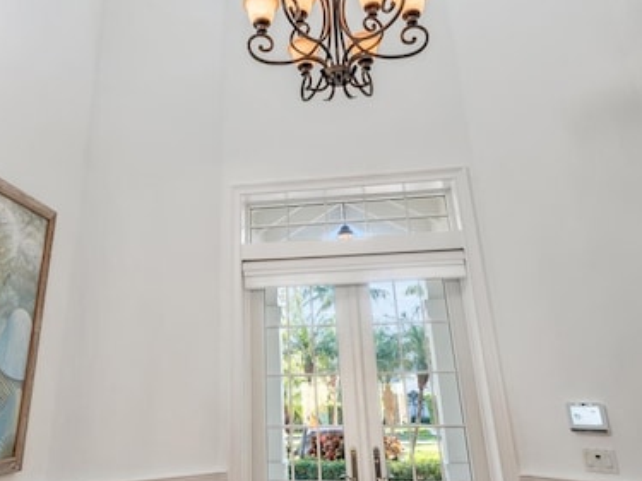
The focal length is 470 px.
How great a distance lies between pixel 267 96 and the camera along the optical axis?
370cm

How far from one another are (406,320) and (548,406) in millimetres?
926

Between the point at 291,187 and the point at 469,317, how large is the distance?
1.51 m

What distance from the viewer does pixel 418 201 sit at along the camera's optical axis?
11.9 ft

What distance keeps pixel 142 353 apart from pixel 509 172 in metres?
2.68

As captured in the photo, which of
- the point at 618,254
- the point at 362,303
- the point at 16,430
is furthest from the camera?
the point at 362,303

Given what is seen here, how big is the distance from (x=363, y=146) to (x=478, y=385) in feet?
5.90

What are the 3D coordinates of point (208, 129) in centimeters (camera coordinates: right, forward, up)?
(-89, 353, 88)

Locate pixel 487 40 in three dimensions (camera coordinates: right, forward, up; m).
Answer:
(1.21, 3.59, 1.50)

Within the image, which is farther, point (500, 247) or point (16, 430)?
point (500, 247)

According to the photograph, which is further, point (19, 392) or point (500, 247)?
point (500, 247)

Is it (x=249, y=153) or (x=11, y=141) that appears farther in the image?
(x=249, y=153)

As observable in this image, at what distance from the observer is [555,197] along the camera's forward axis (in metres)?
3.17

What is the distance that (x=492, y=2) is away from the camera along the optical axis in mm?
3614

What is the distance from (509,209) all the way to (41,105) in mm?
3009

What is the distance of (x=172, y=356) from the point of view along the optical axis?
300 cm

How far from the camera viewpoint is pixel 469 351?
3411mm

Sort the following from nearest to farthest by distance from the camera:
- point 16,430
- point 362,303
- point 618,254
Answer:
point 16,430 < point 618,254 < point 362,303

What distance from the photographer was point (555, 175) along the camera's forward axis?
318 centimetres

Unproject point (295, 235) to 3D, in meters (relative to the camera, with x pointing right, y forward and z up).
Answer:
(-0.22, 3.58, 0.05)

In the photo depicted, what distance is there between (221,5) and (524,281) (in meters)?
3.21

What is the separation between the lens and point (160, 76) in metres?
3.35

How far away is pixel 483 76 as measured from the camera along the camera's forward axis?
3561 millimetres
